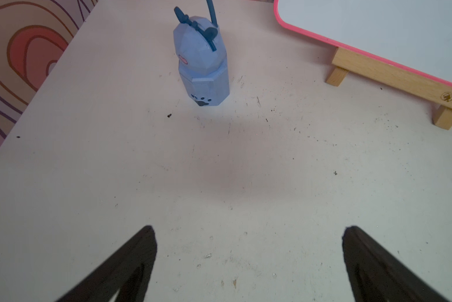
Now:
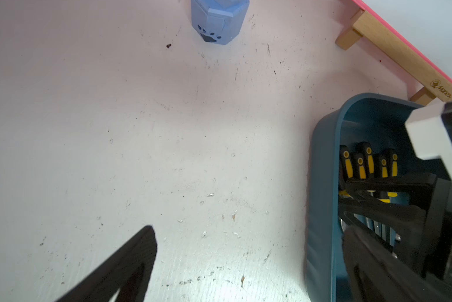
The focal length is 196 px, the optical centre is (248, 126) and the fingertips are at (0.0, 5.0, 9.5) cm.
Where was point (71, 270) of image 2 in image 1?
out of view
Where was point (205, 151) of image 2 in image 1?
[202, 207]
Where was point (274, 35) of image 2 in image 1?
[262, 88]
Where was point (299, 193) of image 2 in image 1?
[312, 248]
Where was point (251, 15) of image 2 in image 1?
[239, 77]
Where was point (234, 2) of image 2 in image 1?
[210, 69]
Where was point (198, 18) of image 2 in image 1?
[189, 89]
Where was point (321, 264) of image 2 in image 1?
out of view
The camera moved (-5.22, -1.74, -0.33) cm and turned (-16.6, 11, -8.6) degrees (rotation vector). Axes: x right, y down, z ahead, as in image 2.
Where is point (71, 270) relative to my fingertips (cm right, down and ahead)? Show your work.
Match in image 1: out of view, so can't triangulate
Depth by eye ≈ 17.4 cm
Right of the camera ≈ -15.8 cm
Down from the camera ≈ 11.9 cm
From the fingertips = (right, down, depth) − fingertips = (-15.8, 11.9, 17.4) − (0.0, 5.0, 9.5) = (-15.8, 6.9, 7.9) cm
Between the fingers? no
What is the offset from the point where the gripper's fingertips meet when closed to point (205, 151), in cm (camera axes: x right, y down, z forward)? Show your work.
Match in image 1: (202, 207)
Lens distortion: small
With the camera's turn undone = (202, 207) rotated by (16.6, -11, 8.6) degrees = (157, 139)
Disparity in x = 157 − 205 = -48 px
Pixels from centre = 157 − 248 = -91 px
Depth = (focal length × move right − pixels from centre × move ahead) ÷ disparity = (196 × (-5.22) − (-91) × (-0.33)) ÷ (-48) = (-1023.12 − 30.03) ÷ (-48) = -1053.15 ÷ (-48) = 21.9 cm
Right of the camera ≈ -4.7 cm
Down from the camera ≈ 2.6 cm
From the fingertips = (right, down, depth) − fingertips = (-4.7, 2.6, 21.9) − (0.0, 5.0, 9.5) = (-4.7, -2.4, 12.4) cm
Between the fingers? no
